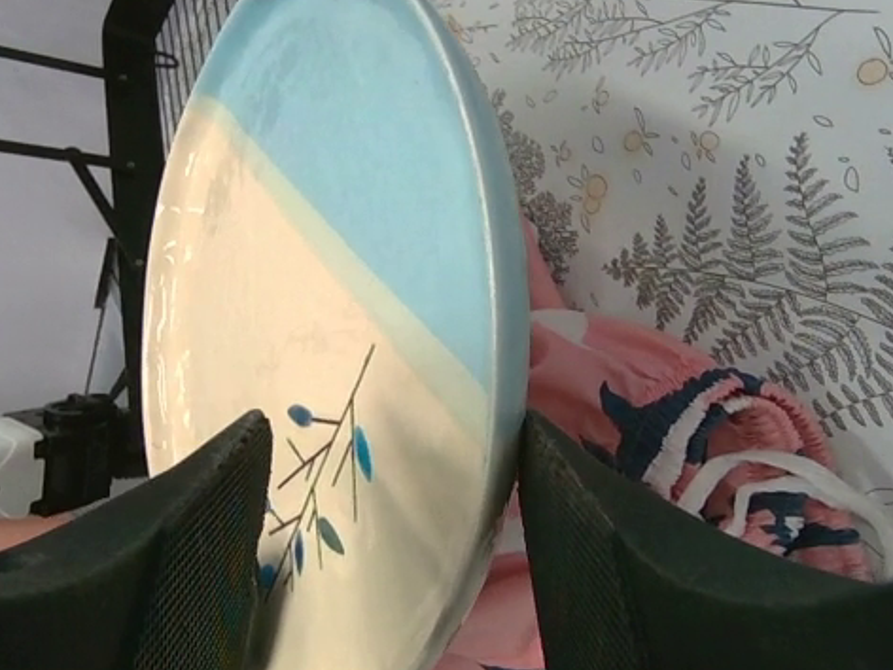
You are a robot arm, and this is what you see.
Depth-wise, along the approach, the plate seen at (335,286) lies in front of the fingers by 5 cm.
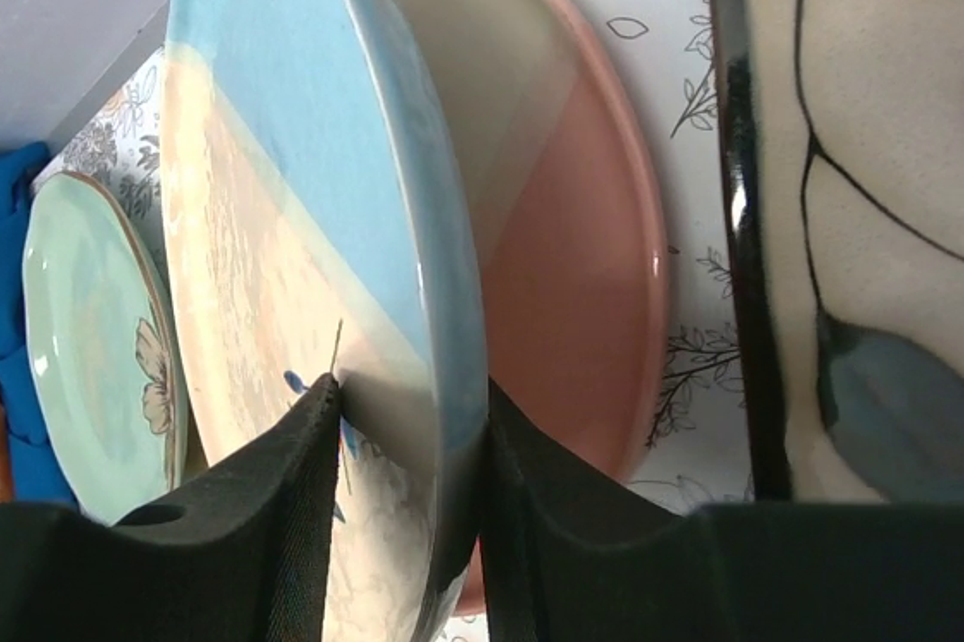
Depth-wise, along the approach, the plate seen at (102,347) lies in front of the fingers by 14 cm.
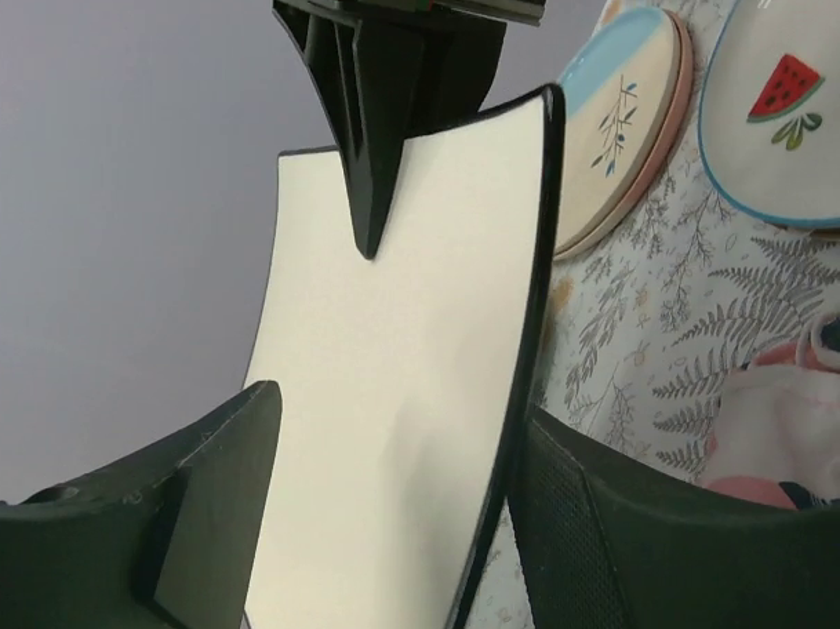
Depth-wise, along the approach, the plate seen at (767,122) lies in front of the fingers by 17 cm.
